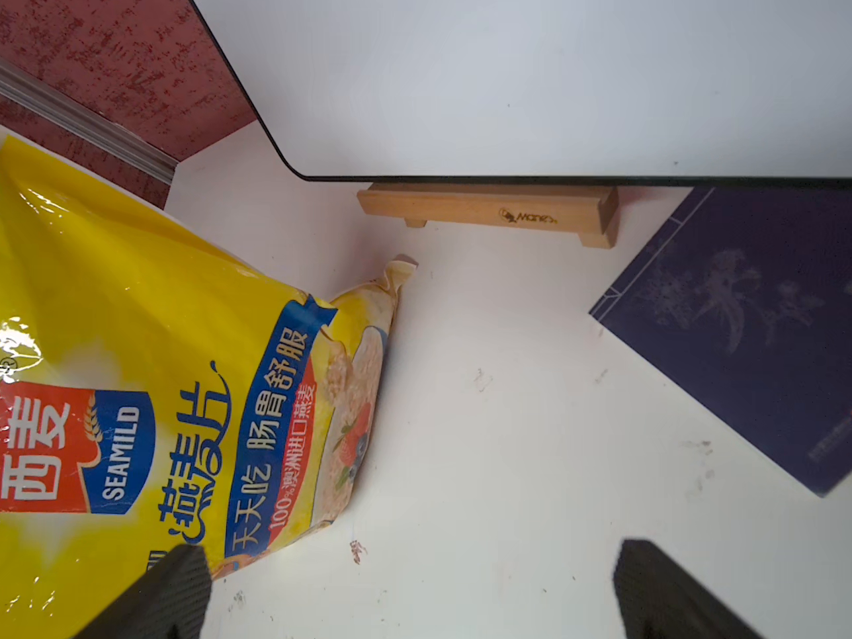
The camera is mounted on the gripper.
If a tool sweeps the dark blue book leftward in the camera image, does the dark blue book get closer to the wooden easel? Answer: yes
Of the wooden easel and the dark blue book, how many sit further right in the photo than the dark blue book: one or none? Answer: none
